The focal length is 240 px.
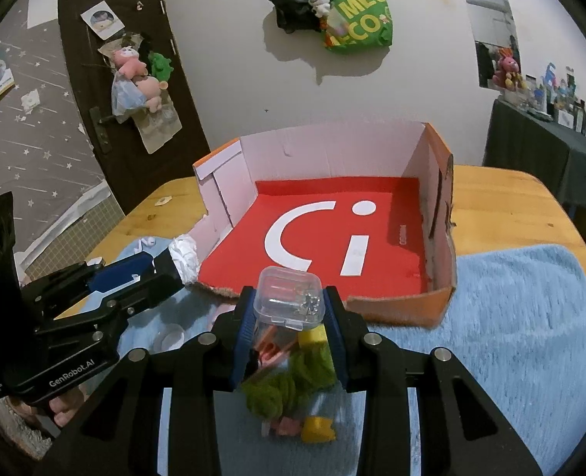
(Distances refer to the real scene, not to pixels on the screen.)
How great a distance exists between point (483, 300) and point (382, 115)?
3.898 feet

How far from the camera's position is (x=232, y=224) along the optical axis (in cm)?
34.7

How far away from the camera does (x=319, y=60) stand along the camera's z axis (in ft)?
3.207

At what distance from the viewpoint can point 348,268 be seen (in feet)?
0.764

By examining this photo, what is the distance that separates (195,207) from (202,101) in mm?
1321

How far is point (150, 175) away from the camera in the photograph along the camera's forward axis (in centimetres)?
116.1

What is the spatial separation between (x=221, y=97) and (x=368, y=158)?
55.03 inches

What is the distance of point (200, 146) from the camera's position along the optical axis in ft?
4.974

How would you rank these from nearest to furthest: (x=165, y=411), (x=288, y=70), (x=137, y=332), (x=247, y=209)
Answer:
(x=165, y=411), (x=137, y=332), (x=247, y=209), (x=288, y=70)

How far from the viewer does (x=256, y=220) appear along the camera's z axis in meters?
0.347

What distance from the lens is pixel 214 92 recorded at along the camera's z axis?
128.0 cm

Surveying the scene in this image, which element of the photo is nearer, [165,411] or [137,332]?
[165,411]

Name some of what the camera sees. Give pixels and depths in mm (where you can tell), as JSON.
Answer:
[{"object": "blue fleece mat", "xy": [520, 333]}, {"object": "small clear plastic case", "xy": [288, 297]}, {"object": "green woolly toy", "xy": [286, 387], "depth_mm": 136}]

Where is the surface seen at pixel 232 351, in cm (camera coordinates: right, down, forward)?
(-2.0, 3.9, 7.4)

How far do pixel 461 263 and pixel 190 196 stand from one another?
20.76 inches

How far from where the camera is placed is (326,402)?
141 mm

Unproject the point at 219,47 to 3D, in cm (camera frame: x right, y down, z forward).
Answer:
(-43.7, -115.2, 104.6)

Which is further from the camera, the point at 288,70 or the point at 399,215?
the point at 288,70
